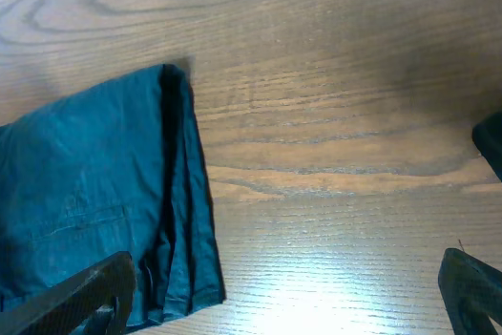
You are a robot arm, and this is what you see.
From where the picture was taken, the navy cloth at x=94, y=185 is about 330 millimetres away.
The horizontal offset in the image from the tool tip to the navy cloth at x=94, y=185 is 205 millimetres to the left.
